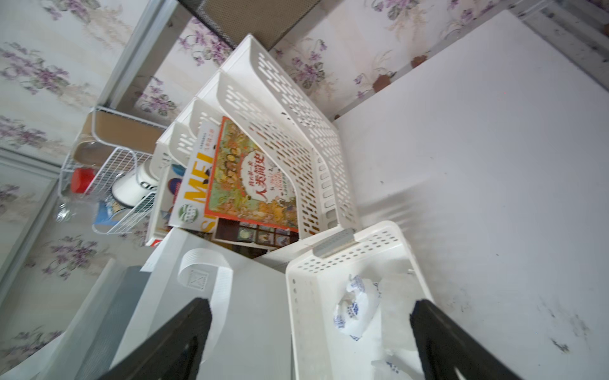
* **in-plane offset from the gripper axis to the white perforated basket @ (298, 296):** 1.6 cm left; 23.1 cm down
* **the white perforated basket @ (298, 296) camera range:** 36.7 cm
